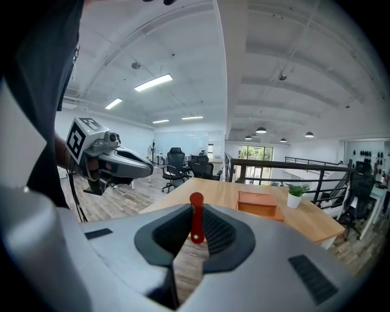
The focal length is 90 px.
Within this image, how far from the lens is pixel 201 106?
4815mm

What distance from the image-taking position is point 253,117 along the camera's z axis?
4795 millimetres

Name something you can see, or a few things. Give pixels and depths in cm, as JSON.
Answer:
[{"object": "orange box", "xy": [259, 202], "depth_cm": 46.5}]

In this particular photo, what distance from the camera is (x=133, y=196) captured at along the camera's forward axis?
1930 millimetres

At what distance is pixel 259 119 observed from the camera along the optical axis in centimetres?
492.4

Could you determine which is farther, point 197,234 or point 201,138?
point 201,138

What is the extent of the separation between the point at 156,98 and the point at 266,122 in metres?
6.811

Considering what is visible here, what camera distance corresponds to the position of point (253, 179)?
110.2 centimetres

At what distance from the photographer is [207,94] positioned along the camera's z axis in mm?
3714

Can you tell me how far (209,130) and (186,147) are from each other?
183.7 centimetres

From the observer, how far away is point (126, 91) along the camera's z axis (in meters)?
2.937

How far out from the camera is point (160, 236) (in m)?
0.051

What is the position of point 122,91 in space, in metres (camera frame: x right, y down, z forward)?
(-3.232, -2.964, 2.813)

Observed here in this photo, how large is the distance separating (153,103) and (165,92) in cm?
125.8

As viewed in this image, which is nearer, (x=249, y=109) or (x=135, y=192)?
(x=135, y=192)

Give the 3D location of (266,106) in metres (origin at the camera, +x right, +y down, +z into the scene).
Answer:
(3.514, -2.631, 3.563)

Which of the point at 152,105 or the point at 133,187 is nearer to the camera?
the point at 133,187

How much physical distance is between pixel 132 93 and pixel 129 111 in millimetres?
2047
